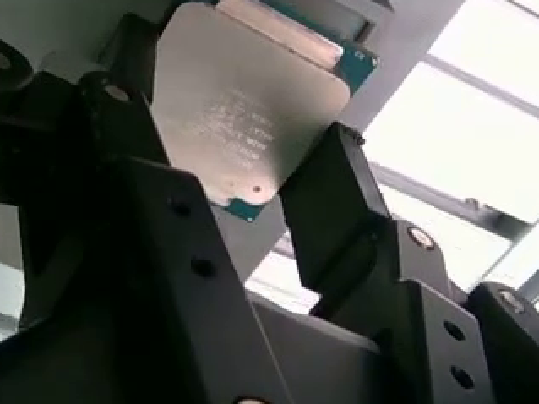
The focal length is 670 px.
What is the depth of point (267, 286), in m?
0.231
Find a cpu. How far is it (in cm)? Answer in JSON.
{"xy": [250, 95], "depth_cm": 14.2}
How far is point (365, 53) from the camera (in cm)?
14.1
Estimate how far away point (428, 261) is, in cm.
11.3
